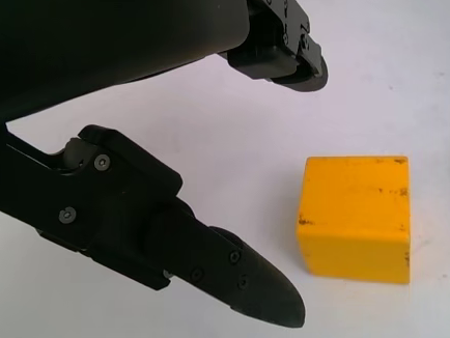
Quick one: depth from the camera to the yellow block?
0.189 m.

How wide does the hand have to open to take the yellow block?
0.050 m.

